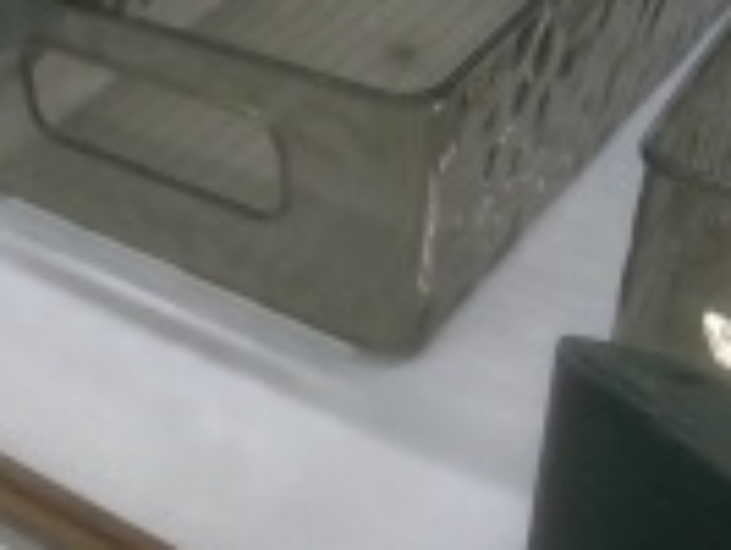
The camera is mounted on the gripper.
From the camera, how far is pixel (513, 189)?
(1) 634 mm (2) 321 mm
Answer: 2
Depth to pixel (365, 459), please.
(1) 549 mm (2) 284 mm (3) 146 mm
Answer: 2
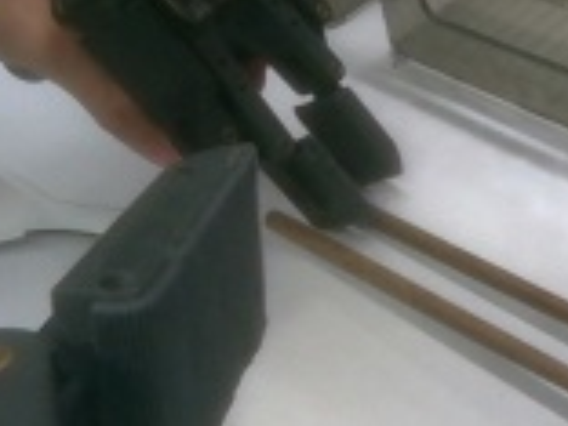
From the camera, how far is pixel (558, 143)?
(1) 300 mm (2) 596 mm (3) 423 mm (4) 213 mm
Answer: 1
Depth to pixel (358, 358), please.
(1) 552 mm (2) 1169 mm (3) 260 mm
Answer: 3
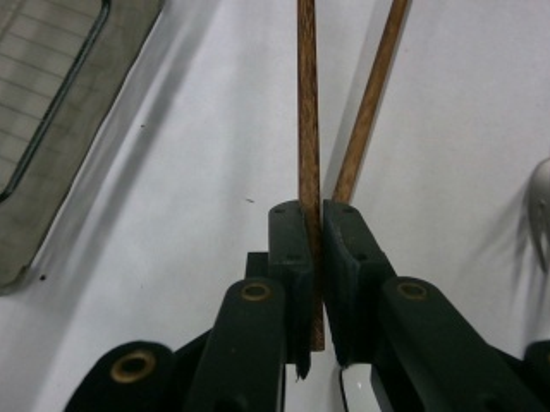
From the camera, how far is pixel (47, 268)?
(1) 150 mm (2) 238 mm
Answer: 1
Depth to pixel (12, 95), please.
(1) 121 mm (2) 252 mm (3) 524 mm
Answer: 1
